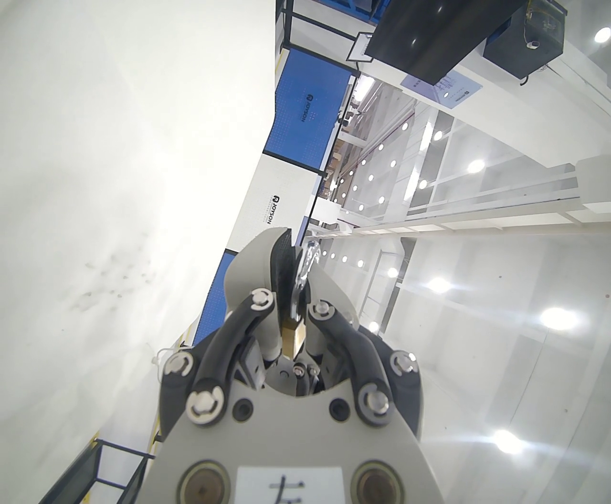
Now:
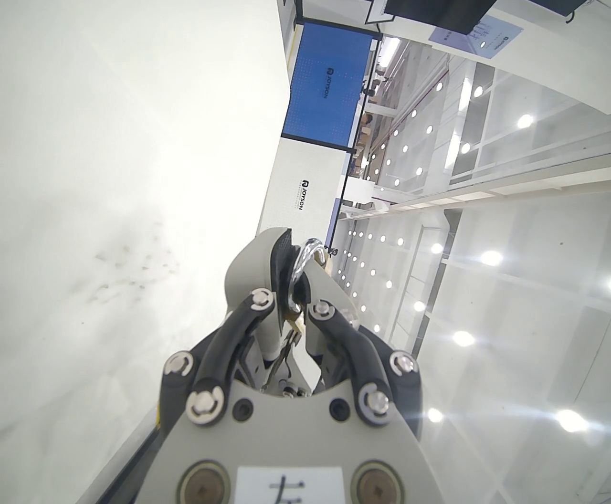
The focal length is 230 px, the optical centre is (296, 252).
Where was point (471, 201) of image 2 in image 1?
[424, 232]
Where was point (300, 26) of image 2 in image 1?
[286, 51]
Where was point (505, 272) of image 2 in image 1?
[450, 299]
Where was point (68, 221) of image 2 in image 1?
[69, 230]
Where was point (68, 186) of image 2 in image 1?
[76, 197]
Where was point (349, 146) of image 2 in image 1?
[321, 169]
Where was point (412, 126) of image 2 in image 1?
[378, 158]
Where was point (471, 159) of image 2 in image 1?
[427, 195]
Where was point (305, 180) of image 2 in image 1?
[276, 195]
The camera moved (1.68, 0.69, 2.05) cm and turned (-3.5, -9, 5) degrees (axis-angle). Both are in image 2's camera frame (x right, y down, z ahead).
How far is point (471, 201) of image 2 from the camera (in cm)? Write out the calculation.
Same point in image 1: (424, 232)
Lens distortion: small
Corrected for the turn = (424, 232) rotated by (3.5, 9, -5) degrees = (475, 201)
Shift in x = 475 - 471 = 4 px, too small to triangulate
Estimated depth ≈ 477.9 cm
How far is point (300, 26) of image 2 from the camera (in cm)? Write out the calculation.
Same point in image 1: (286, 51)
Lens distortion: too large to triangulate
Estimated depth ≈ 258.0 cm
